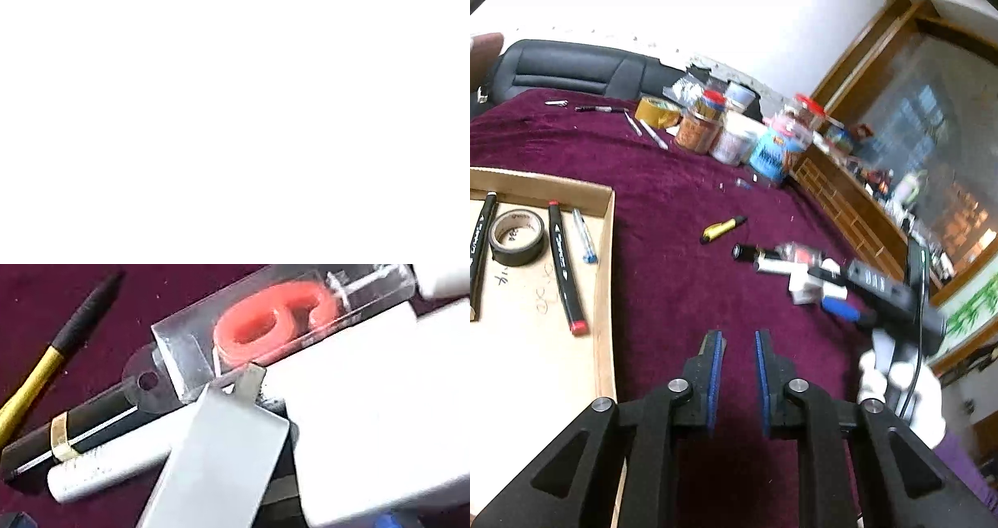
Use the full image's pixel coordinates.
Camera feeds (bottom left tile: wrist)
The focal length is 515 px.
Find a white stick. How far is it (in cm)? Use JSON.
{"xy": [107, 469], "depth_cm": 17.7}
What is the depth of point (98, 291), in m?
0.254
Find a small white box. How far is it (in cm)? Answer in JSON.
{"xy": [207, 491], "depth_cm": 11.8}
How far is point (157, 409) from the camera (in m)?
0.176
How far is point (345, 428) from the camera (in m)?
0.122
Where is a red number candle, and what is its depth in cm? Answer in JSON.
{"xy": [282, 324], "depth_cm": 16.5}
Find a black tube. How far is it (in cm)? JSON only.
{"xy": [81, 432], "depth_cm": 18.7}
